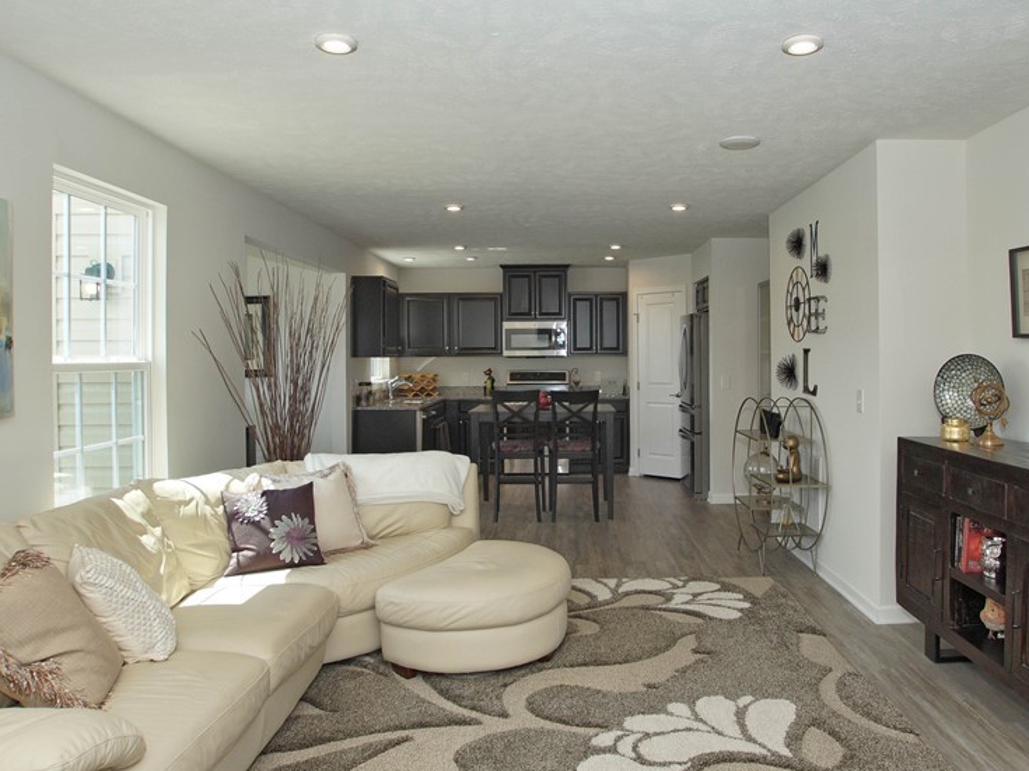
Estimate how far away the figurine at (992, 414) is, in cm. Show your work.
Edge pixels: (987, 382), (996, 448)
True span: about 29.0 cm
Apparent span = sqrt((996 - 987)^2 + (448 - 382)^2) = 67 px
Focal length: about 680 px
Depth = focal length * true span / apparent span = 680 * 29.0 / 67 = 294.3 cm
